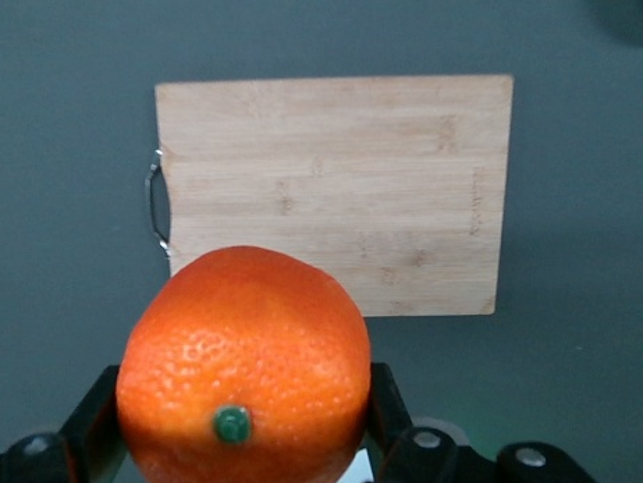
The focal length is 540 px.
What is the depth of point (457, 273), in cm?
54.3
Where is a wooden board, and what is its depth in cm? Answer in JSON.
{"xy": [369, 178], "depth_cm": 52.1}
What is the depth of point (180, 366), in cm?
12.6
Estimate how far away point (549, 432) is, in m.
0.602
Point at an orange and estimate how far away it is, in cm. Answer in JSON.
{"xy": [245, 373], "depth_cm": 12.4}
